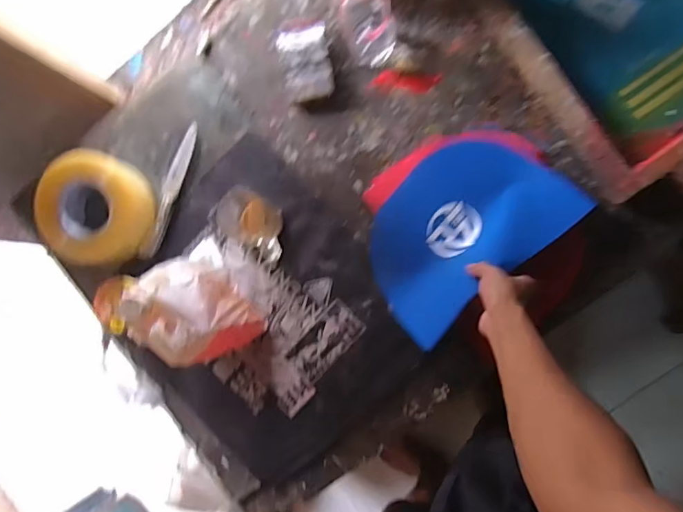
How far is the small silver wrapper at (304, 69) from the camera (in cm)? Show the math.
Endpoints: (299, 27), (316, 103)
Real size ≈ 11.1 cm
Apparent size = √((316 − 299)² + (103 − 27)²) = 78 px
Focal length ≈ 500 px
Distance = focal length × real size ÷ apparent size = 500 × 11.1 ÷ 78 = 71.2 cm
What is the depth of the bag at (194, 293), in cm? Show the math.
Endpoints: (130, 338), (261, 266)
Real size ≈ 19.5 cm
Apparent size = √((261 − 130)² + (338 − 266)²) = 149 px
Distance = focal length × real size ÷ apparent size = 500 × 19.5 ÷ 149 = 65.4 cm
